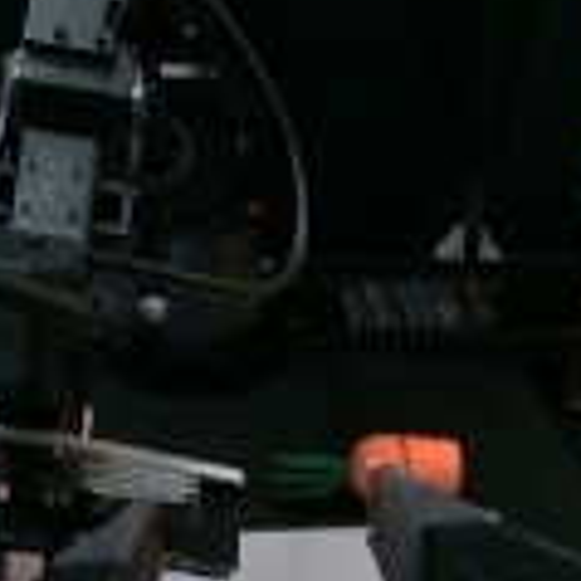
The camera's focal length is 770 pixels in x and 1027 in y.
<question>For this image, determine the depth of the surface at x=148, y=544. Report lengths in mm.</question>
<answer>It's 131 millimetres away.</answer>
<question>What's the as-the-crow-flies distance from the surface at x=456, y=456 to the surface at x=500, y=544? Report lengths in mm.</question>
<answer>Estimated: 424 millimetres.</answer>
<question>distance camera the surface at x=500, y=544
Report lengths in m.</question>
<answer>That's 0.107 metres.</answer>
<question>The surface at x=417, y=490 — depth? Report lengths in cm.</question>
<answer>It's roughly 12.9 centimetres from the lens.</answer>
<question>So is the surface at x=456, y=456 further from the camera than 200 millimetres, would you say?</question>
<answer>yes</answer>
